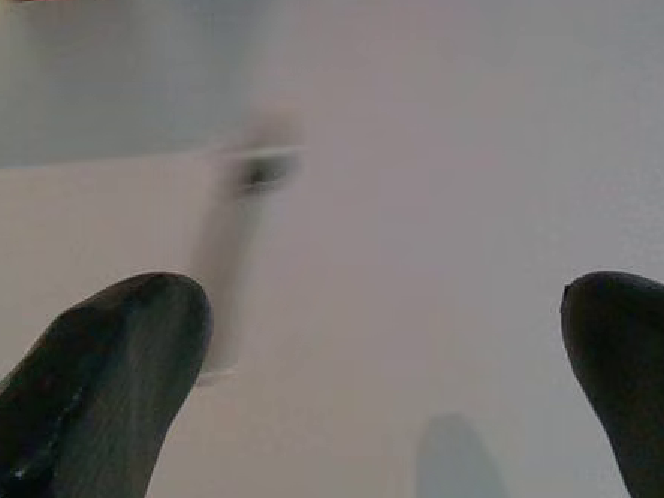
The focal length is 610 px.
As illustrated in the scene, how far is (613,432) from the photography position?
0.089m

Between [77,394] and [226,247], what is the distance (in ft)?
0.634

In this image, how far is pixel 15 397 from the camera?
6.3cm

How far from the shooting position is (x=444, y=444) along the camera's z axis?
178 millimetres

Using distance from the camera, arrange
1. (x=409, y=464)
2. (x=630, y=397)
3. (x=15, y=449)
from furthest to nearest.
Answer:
(x=409, y=464)
(x=630, y=397)
(x=15, y=449)

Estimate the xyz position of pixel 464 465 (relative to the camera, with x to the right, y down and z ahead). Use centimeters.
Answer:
(3.8, 6.2, 17.2)

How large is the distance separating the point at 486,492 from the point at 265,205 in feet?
0.525

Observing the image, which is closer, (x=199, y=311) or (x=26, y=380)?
(x=26, y=380)

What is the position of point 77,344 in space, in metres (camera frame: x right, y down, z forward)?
(-0.030, 0.011, 0.071)

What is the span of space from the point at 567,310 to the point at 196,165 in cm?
24.1

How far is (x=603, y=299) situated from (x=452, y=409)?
4.04 inches

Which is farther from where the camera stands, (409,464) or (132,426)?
(409,464)

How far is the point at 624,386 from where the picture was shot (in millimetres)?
86

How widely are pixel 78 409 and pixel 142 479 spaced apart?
0.069ft

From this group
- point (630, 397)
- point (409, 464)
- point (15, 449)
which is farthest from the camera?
point (409, 464)

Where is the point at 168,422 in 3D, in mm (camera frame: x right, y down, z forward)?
(-24, 25, 89)

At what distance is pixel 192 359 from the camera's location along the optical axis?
0.323 feet

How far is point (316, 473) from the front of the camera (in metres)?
0.174

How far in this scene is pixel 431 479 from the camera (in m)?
0.170

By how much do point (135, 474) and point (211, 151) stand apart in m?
0.260

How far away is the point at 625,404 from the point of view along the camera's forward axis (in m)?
0.085

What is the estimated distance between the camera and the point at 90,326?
7.4 centimetres

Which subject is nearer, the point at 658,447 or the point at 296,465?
the point at 658,447
